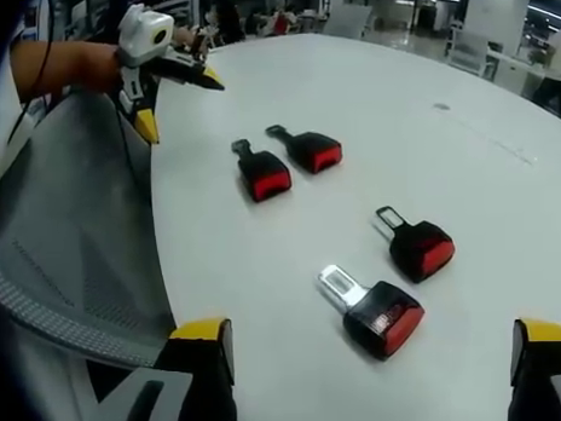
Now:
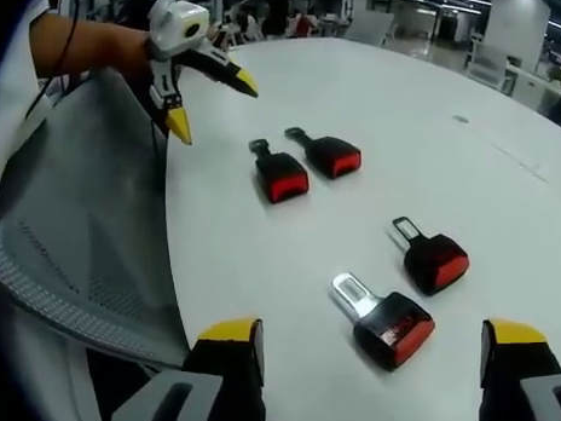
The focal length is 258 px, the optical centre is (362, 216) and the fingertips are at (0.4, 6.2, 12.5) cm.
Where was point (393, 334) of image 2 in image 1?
[382, 323]
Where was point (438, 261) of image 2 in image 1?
[423, 248]
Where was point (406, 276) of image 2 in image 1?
[392, 264]
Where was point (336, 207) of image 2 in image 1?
[319, 201]
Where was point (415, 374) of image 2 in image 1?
[408, 362]
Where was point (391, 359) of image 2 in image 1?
[381, 348]
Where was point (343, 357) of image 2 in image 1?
[334, 348]
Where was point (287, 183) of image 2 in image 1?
[269, 181]
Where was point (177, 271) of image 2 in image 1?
[168, 277]
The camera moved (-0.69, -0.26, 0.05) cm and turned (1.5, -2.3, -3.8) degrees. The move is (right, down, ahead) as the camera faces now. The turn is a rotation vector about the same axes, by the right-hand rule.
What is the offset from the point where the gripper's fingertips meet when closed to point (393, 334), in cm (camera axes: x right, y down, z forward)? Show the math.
In image 1: (382, 323)
Lens distortion: small
With the camera's turn undone = (382, 323) rotated by (-1.5, 2.3, 3.8) degrees = (385, 333)
Shift in x = 385 - 393 = -8 px, too small to triangulate
Estimated depth ≈ 17.7 cm
Right of the camera ≈ 2.3 cm
Down from the camera ≈ 8.8 cm
Offset = (right, down, depth) - fingertips = (2.3, 8.8, 17.7) - (0.4, 6.2, 12.5) = (1.9, 2.6, 5.2) cm
Between the fingers? no
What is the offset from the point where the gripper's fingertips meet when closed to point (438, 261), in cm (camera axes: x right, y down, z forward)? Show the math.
In image 1: (423, 248)
Lens distortion: small
With the camera's turn undone = (423, 248) rotated by (-1.5, 2.3, 3.8) degrees = (432, 260)
Shift in x = 432 - 438 = -6 px, too small to triangulate
Estimated depth ≈ 22.9 cm
Right of the camera ≈ 7.0 cm
Down from the camera ≈ 4.2 cm
Offset = (right, down, depth) - fingertips = (7.0, 4.2, 22.9) - (0.4, 6.2, 12.5) = (6.6, -2.0, 10.4) cm
Between the fingers? no
